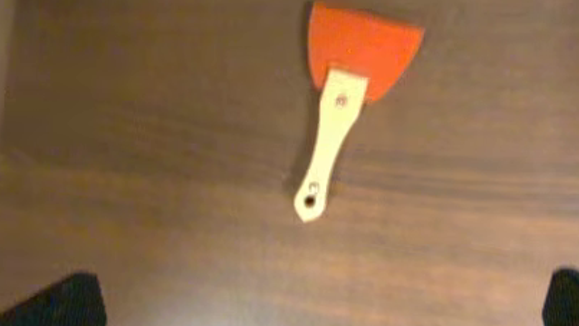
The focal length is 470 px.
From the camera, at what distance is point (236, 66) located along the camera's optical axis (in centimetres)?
43.3

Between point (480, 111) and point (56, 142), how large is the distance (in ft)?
1.32

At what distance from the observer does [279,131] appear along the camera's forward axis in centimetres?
42.0

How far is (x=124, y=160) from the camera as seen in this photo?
1.502 ft

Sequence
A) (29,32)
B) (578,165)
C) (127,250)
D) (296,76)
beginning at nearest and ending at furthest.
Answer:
(578,165) < (296,76) < (127,250) < (29,32)

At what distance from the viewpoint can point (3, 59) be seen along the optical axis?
49.8 cm

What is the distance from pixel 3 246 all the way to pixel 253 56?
0.31 metres

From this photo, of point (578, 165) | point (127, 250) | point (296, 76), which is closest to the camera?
point (578, 165)

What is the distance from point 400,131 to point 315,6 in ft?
0.44

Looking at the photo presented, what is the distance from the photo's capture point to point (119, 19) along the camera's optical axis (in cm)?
46.6

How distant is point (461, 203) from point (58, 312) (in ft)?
1.13

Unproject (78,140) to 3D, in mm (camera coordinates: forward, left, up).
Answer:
(471, 205, 23)

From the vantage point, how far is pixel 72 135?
473 millimetres

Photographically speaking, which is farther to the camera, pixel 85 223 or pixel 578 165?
pixel 85 223

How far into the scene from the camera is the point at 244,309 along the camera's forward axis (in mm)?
423

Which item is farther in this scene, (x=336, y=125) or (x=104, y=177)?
(x=104, y=177)

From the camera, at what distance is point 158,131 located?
45.0 cm

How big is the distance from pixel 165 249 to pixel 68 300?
366 mm

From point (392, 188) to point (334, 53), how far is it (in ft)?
0.41

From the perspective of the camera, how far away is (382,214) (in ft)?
1.29

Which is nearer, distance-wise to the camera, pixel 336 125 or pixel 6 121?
pixel 336 125

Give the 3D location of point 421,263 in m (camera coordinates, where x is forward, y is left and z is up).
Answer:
(0.385, -0.110, -0.083)

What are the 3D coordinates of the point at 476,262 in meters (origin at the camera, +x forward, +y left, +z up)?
(0.374, -0.152, -0.081)
